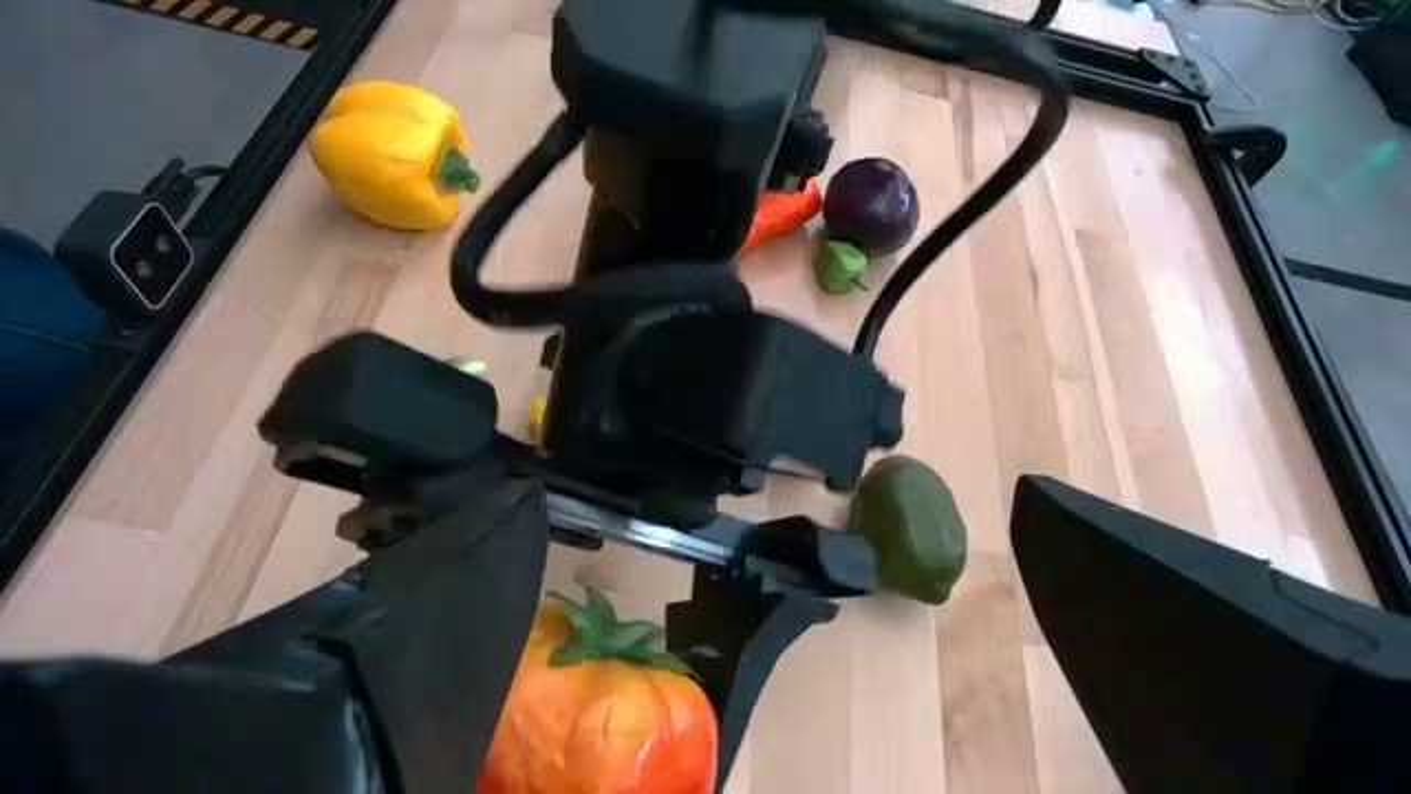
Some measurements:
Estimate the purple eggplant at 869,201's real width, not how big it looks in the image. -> about 65 mm
